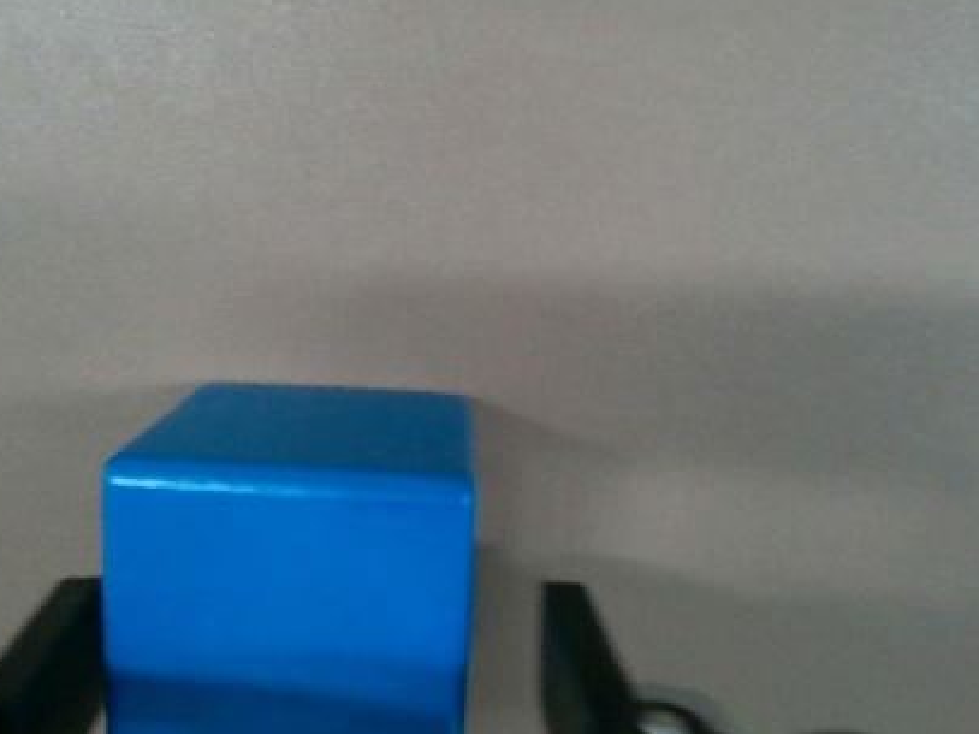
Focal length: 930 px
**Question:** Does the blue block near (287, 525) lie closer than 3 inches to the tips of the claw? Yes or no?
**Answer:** yes

